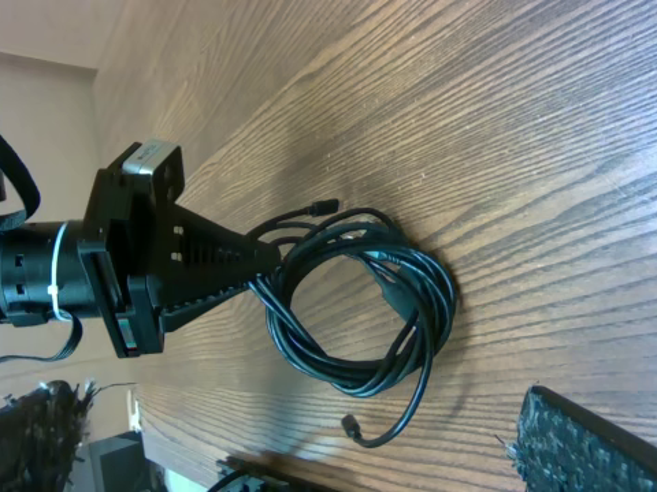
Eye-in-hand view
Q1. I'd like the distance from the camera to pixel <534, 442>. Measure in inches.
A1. 3.6 inches

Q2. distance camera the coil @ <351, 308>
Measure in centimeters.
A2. 36.5 centimeters

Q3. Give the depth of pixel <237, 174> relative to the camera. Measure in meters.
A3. 0.487 meters

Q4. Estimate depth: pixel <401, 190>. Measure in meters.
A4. 0.314 meters

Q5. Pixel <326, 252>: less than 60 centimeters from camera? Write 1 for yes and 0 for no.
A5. 1

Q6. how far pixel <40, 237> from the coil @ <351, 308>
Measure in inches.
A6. 8.9 inches

